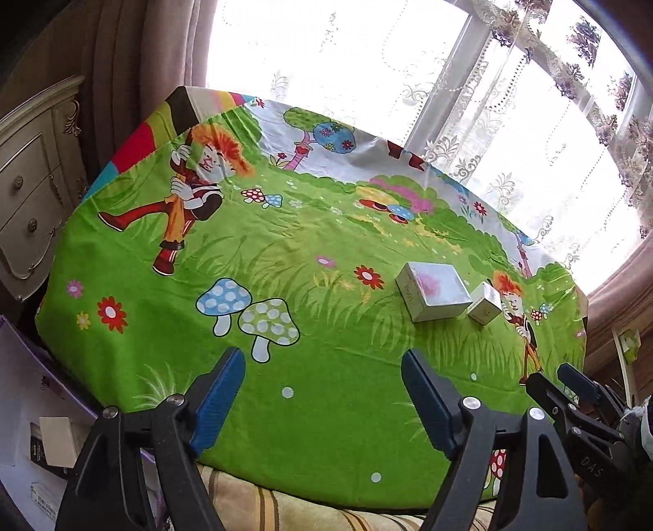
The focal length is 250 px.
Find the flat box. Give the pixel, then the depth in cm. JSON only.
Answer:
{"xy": [434, 295], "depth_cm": 27.2}

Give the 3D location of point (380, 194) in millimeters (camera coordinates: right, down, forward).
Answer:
(113, -170, 459)

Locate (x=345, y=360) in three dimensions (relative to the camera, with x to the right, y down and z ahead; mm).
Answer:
(23, 74, 230)

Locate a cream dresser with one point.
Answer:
(29, 196)

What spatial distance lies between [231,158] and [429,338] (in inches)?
15.29

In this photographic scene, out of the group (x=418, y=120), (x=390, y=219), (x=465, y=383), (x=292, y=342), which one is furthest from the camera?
(x=418, y=120)

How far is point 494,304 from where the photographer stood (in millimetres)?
293

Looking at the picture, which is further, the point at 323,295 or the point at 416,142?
the point at 416,142

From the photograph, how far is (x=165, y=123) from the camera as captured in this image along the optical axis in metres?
0.236

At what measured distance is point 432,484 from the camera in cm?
16.8

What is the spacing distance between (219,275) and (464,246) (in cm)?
44.1

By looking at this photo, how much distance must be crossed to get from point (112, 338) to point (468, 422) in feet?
0.808

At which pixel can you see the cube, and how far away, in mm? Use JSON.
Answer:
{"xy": [485, 309], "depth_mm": 302}

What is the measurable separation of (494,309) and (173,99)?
0.539 metres

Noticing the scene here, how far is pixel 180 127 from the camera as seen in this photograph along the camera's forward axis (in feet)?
0.863

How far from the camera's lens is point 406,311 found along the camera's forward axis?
0.953 ft

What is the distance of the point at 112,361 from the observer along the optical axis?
148 millimetres

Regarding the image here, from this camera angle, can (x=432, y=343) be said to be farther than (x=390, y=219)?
No

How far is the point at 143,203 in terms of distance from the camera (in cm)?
23.5

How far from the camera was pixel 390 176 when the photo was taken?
0.496m
